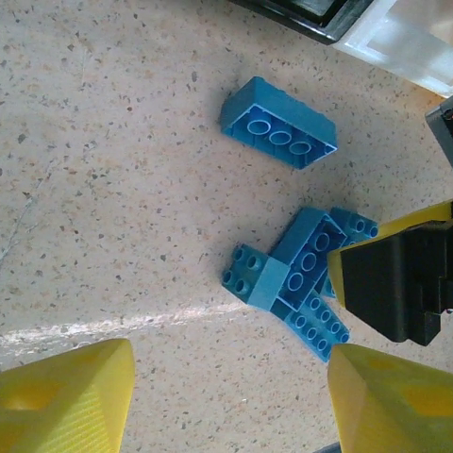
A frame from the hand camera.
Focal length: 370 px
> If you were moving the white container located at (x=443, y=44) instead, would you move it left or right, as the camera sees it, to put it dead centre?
Left.
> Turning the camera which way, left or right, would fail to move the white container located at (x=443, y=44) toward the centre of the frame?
Left.
